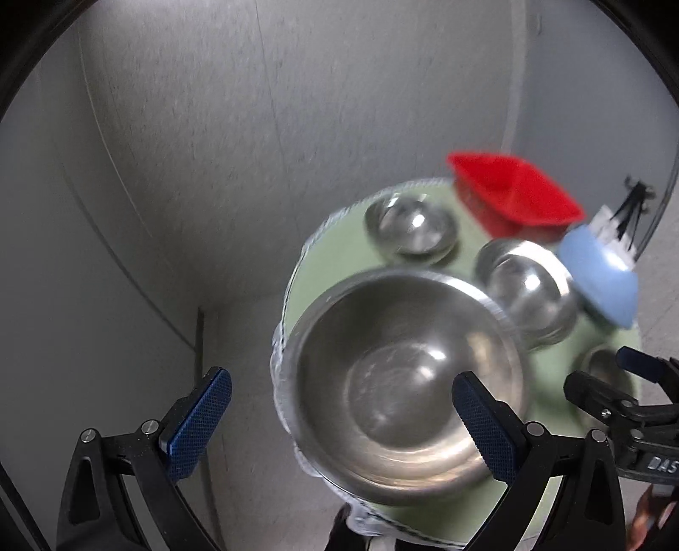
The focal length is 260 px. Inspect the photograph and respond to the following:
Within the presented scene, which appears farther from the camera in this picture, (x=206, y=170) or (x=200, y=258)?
(x=200, y=258)

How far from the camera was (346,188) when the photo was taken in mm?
1045

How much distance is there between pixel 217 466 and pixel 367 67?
6.256 feet

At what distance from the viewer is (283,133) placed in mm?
811

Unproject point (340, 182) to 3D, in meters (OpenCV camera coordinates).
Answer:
(-0.014, -0.423, 1.017)

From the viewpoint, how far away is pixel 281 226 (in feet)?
3.617

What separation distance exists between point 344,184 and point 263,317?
0.974 m

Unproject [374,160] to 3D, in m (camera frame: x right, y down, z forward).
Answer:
(0.125, -0.508, 0.983)

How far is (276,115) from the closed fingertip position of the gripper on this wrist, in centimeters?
91.3

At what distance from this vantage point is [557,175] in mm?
772

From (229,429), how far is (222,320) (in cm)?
70.5

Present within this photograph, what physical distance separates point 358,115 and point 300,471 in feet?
5.106

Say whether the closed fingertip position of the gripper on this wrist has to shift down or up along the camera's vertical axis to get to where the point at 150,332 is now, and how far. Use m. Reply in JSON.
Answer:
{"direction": "down", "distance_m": 0.207}

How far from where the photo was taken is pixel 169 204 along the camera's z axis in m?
0.857

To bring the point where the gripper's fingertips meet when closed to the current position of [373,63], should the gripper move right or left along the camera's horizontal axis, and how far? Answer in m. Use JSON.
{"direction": "right", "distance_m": 0.103}

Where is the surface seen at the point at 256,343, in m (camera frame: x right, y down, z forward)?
(-0.521, 0.343, 1.505)

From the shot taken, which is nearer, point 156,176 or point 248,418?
point 156,176

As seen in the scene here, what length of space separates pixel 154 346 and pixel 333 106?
4.541 feet

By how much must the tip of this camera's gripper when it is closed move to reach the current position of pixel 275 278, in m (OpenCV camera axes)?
(-0.347, -0.076, 1.179)

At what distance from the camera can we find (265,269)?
1250 mm

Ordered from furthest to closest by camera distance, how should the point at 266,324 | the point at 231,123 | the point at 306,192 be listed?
the point at 266,324
the point at 306,192
the point at 231,123

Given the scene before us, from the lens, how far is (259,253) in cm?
117.2

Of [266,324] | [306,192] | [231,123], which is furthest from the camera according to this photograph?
[266,324]

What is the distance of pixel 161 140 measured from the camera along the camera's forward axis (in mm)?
667

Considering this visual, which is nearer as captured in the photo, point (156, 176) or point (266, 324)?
point (156, 176)

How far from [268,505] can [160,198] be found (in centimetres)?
145.1

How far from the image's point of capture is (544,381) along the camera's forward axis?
32.6 cm
